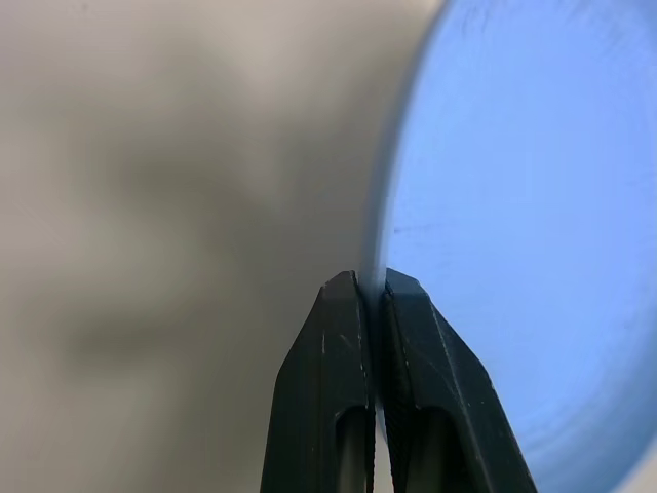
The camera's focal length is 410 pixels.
real distance pixel (x=504, y=281) to pixel (x=549, y=344) ... 1.6 inches
closest between pixel (x=320, y=54) and pixel (x=462, y=249) ... pixel (x=462, y=249)
depth to pixel (x=500, y=276) ... 5.0 inches
range to pixel (x=336, y=390) ... 2.4 inches
depth reading for pixel (x=504, y=281) ... 5.1 inches
